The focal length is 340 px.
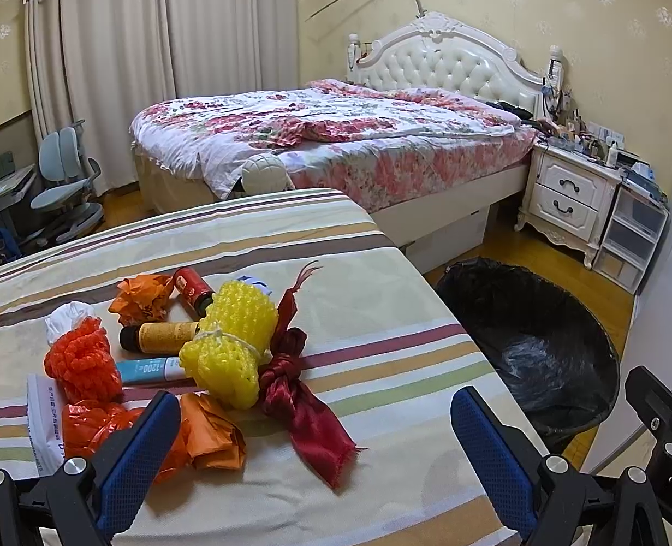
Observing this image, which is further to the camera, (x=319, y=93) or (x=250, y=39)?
(x=250, y=39)

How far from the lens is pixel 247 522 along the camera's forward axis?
129 mm

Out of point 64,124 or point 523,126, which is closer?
point 523,126

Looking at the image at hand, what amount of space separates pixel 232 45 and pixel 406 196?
2.56 m

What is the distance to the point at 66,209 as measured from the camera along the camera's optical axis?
192.4 centimetres

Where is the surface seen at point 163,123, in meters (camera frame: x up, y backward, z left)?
(0.739, -1.343, 0.809)

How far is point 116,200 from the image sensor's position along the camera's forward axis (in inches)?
91.73

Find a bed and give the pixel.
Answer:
(338, 136)

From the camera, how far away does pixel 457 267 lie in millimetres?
430

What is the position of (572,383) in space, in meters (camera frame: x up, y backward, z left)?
(-0.135, -0.341, -0.315)

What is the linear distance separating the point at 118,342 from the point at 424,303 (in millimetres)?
261

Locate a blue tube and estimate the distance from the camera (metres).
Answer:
(147, 372), 0.197 metres

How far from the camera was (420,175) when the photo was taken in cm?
102.0

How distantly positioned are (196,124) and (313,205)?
0.96 meters

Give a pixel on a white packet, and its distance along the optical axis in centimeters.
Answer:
[42, 427], 12.5 centimeters

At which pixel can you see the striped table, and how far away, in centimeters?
[365,523], 13.2 centimeters

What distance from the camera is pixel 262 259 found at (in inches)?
12.96

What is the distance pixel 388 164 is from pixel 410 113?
1.792ft

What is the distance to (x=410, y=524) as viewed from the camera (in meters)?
0.13

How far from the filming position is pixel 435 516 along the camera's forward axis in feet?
0.44

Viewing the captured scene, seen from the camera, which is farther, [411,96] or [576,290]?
[411,96]
